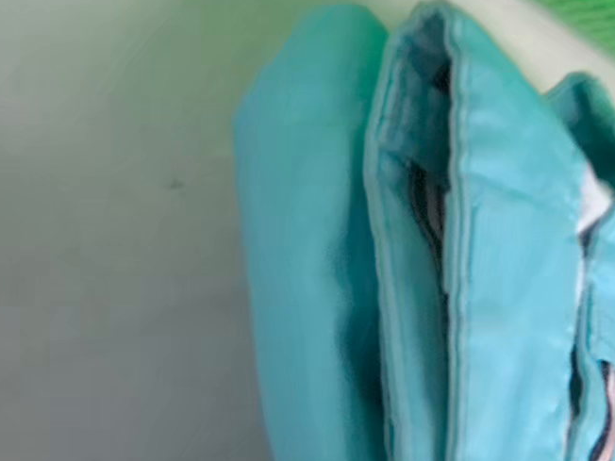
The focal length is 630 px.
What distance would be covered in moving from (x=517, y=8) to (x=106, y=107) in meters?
0.133

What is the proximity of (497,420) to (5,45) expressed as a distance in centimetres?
10.4

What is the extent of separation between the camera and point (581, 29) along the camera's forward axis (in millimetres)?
211

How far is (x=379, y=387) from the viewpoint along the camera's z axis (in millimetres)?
85

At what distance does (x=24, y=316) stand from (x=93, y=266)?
1.5cm

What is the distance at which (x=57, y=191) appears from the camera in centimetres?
12.9

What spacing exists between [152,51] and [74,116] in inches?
0.81

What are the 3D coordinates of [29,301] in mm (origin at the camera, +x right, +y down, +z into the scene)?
(-51, 13, 127)

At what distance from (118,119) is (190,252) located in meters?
0.029

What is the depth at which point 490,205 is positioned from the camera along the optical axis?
0.093 metres

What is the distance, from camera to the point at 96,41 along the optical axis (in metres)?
0.133

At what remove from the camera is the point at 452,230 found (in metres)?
0.089

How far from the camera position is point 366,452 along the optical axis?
0.081 metres

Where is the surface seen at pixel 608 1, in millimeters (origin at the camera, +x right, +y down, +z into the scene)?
(88, -62, 180)

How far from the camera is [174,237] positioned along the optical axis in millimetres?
142

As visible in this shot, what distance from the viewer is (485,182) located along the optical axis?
93 millimetres

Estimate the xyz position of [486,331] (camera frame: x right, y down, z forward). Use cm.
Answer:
(2.6, 1.3, 8.6)

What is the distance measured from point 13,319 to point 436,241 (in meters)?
0.082
